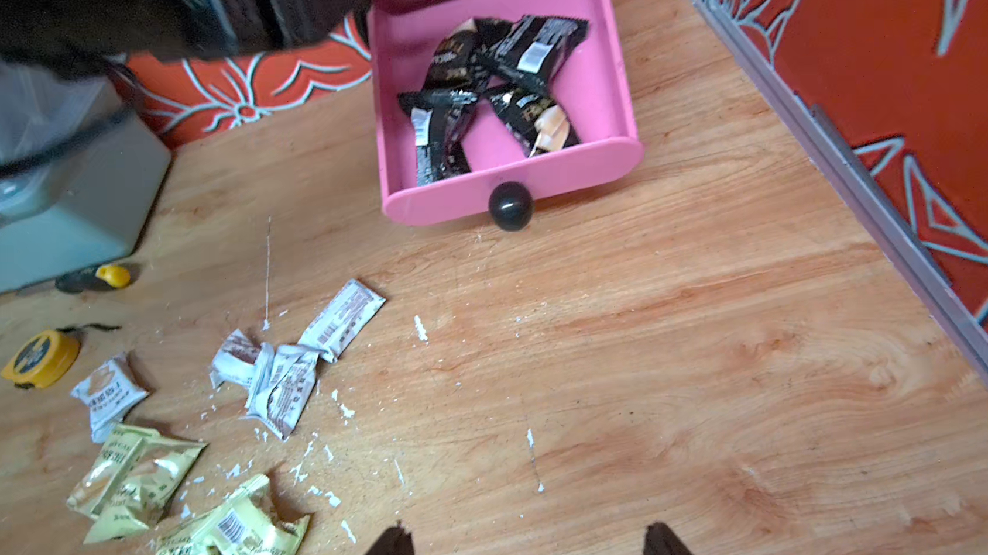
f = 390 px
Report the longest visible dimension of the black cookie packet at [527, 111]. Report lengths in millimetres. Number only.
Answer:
56
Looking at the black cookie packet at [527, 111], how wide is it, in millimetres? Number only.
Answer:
35
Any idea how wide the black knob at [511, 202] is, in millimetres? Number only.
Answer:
28
